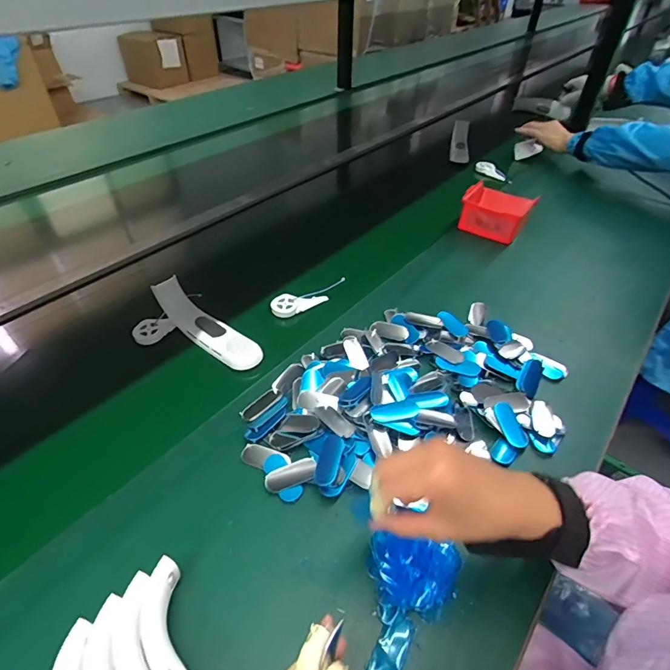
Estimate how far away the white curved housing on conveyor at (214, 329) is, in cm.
61.4
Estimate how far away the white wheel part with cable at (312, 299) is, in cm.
69.1
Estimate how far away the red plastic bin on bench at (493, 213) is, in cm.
85.3
